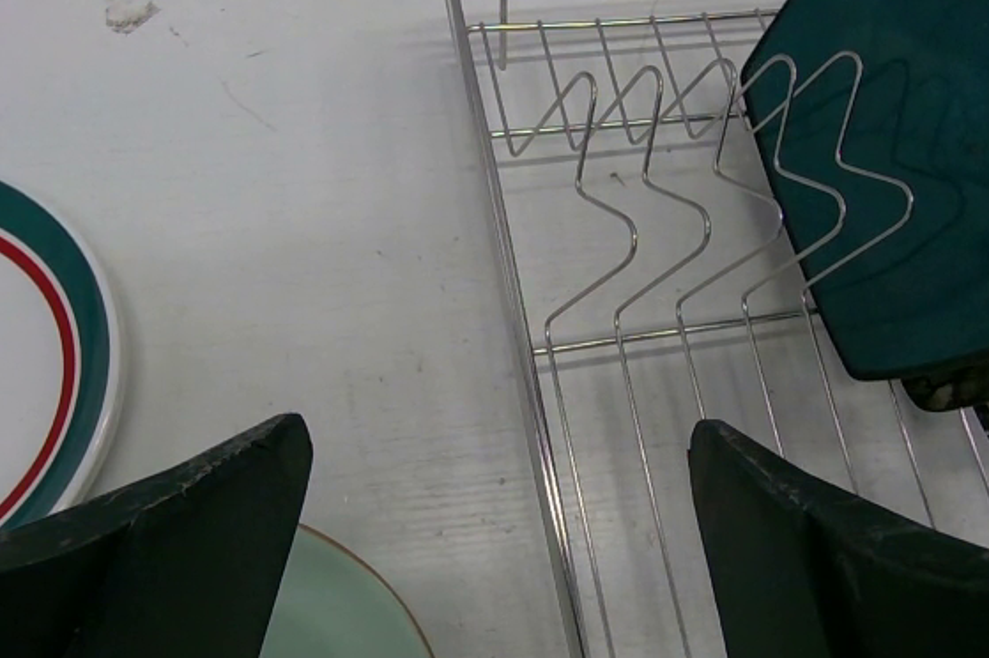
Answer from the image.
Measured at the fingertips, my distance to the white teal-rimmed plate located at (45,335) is 9 in.
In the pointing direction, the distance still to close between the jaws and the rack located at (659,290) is 6 in.
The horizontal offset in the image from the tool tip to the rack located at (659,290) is 3 in right.
